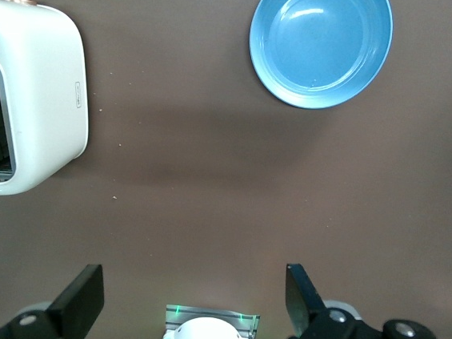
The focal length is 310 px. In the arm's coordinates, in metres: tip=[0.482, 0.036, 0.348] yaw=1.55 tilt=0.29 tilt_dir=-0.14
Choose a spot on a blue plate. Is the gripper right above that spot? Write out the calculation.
Blue plate: pixel (322, 32)
Where the gripper would land: (216, 109)
Error right in the image ≈ 0.156 m
Error up in the image ≈ 0.114 m
Image right, in the arm's axes = (cos(yaw), sin(yaw)) = (cos(1.55), sin(1.55)) = (0.021, 1.000)
Image up, in the arm's axes = (-sin(yaw), cos(yaw)) = (-1.000, 0.021)
Move = error right × image right + error up × image up = 0.156 × (0.021, 1.000) + 0.114 × (-1.000, 0.021) = (-0.111, 0.158) m
New position = tip + move = (0.482, 0.036) + (-0.111, 0.158) = (0.371, 0.194) m
Length of the move = √((-0.111)² + 0.158²) = 0.193 m
Lined up (within 0.02 m)? 0.193 ≥ 0.02, so no
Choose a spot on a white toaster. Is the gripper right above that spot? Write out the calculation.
White toaster: pixel (38, 78)
Where the gripper would land: (216, 109)
Error right in the image ≈ -0.198 m
Error up in the image ≈ 0.072 m
Image right, in the arm's axes = (cos(yaw), sin(yaw)) = (cos(1.55), sin(1.55)) = (0.021, 1.000)
Image up, in the arm's axes = (-sin(yaw), cos(yaw)) = (-1.000, 0.021)
Move = error right × image right + error up × image up = -0.198 × (0.021, 1.000) + 0.072 × (-1.000, 0.021) = (-0.076, -0.196) m
New position = tip + move = (0.482, 0.036) + (-0.076, -0.196) = (0.406, -0.160) m
Length of the move = √((-0.076)² + (-0.196)²) = 0.210 m
Lined up (within 0.02 m)? 0.210 ≥ 0.02, so no
